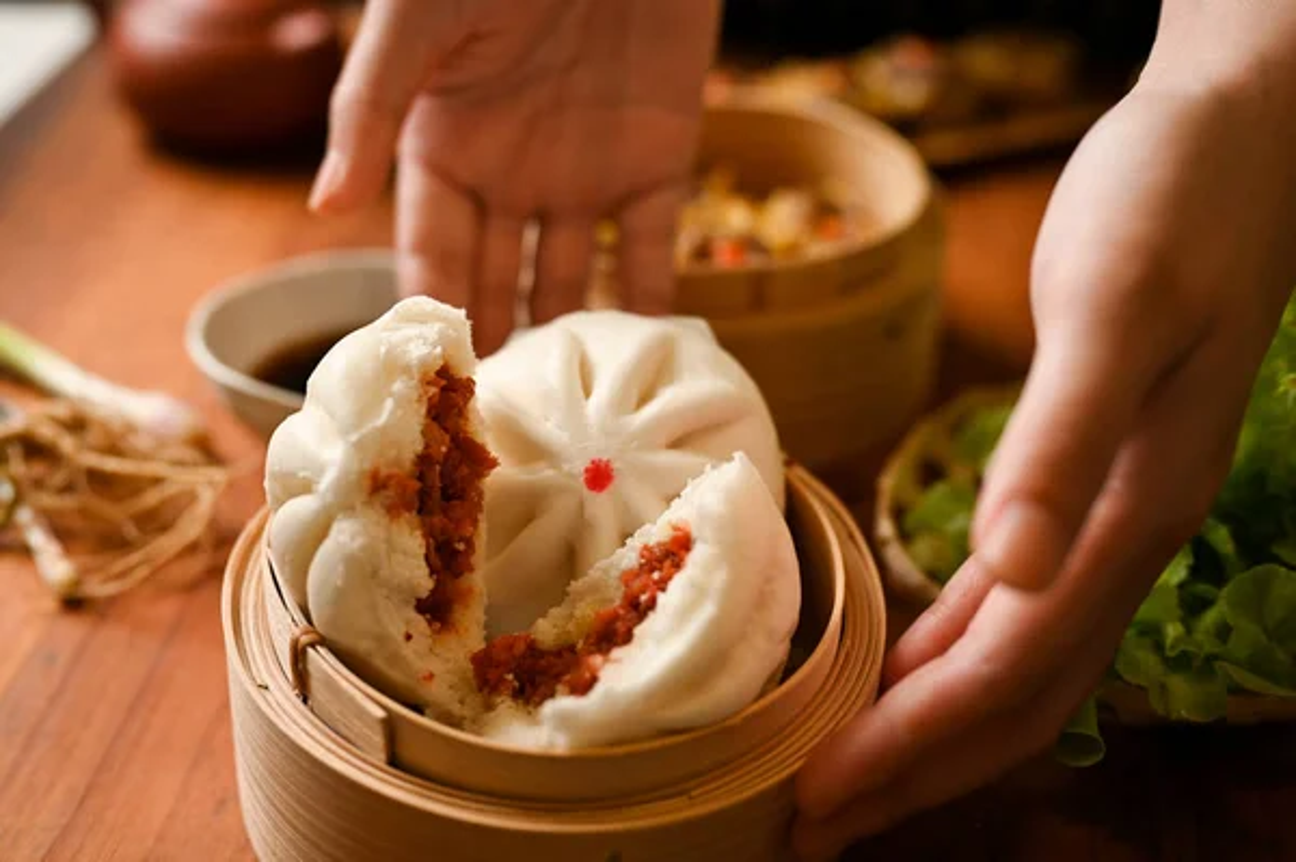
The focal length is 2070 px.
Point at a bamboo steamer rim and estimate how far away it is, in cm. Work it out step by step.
Location: (541, 815)
Endpoints: (236, 718), (865, 705)
Size in pixels = sqrt((865 - 236)^2 + (718 - 705)^2) = 629 px
Actual size: about 14.6 cm
Depth = focal length * actual size / size in pixels = 2070 * 14.6 / 629 = 48.0 cm
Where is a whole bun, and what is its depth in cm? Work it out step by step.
Location: (603, 441)
Endpoints: (487, 554), (711, 338)
Size in pixels = sqrt((711 - 487)^2 + (554 - 338)^2) = 311 px
Actual size: about 7.9 cm
Depth = focal length * actual size / size in pixels = 2070 * 7.9 / 311 = 52.6 cm
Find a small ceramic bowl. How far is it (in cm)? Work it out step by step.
Location: (284, 322)
Endpoints: (206, 376), (389, 251)
Size in pixels = sqrt((389 - 206)^2 + (376 - 251)^2) = 222 px
Actual size: about 7.5 cm
Depth = focal length * actual size / size in pixels = 2070 * 7.5 / 222 = 69.9 cm
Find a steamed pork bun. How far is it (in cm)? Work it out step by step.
Location: (387, 506)
Endpoints: (383, 316), (396, 696)
Size in pixels = sqrt((396 - 383)^2 + (696 - 316)^2) = 380 px
Actual size: about 8.9 cm
Depth = focal length * actual size / size in pixels = 2070 * 8.9 / 380 = 48.5 cm
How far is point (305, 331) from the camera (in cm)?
70.0
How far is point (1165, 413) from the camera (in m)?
0.46
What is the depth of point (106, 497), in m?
0.65
